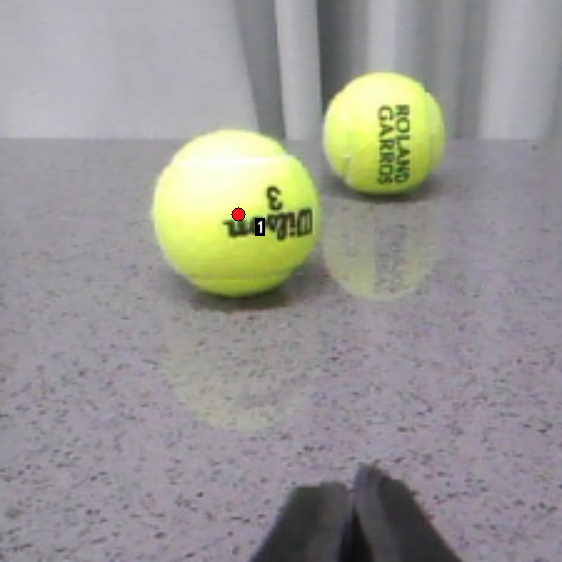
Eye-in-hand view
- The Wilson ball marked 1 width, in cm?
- 6.7 centimeters.
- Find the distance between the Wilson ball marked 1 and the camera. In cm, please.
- 34.2 centimeters.
